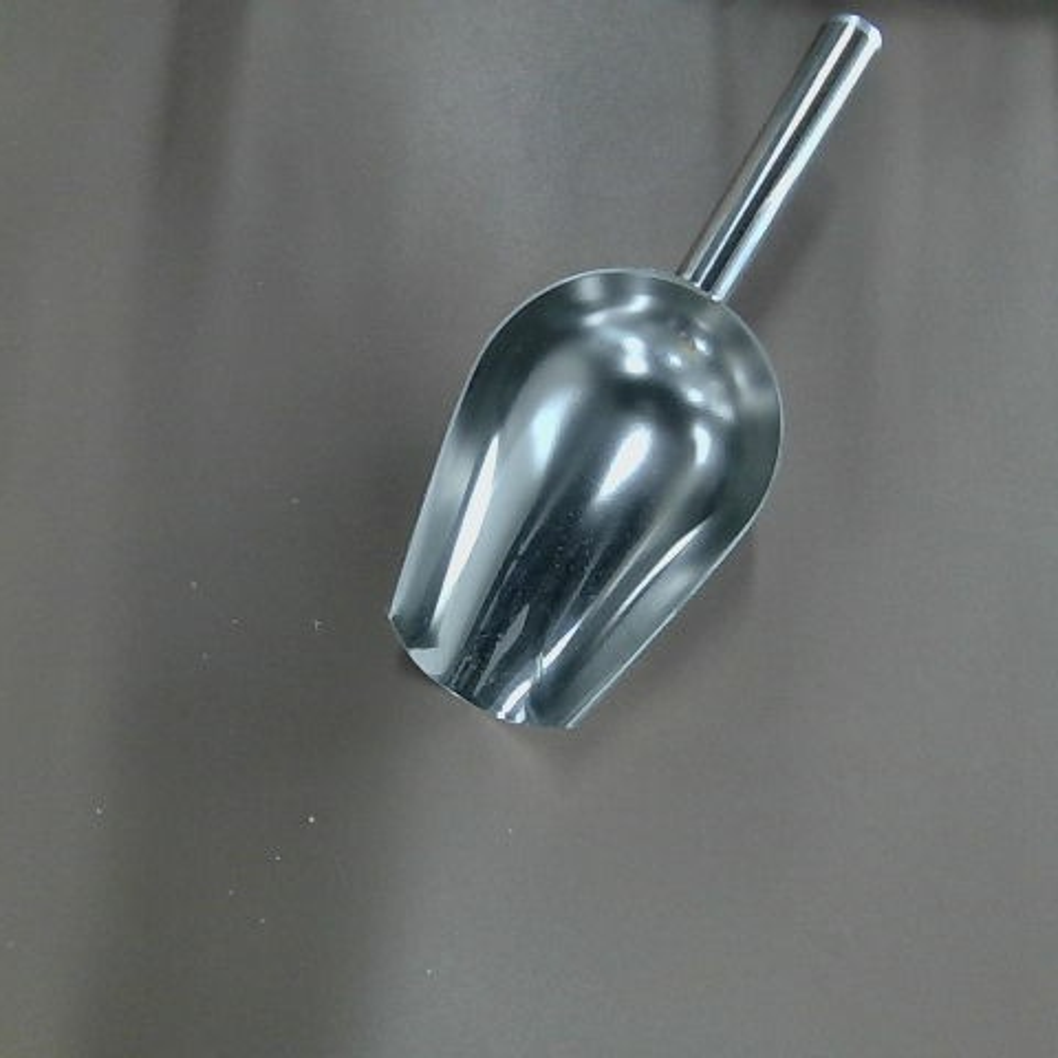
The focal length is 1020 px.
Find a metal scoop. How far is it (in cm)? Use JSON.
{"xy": [607, 461], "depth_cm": 32.0}
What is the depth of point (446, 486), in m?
0.314
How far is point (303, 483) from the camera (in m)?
0.343
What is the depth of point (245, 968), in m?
0.326
